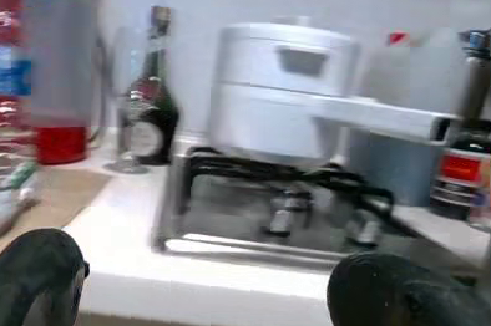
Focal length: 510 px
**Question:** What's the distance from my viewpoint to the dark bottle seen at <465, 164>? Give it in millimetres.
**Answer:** 625mm

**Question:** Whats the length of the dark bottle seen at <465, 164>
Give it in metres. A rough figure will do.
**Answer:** 0.13m

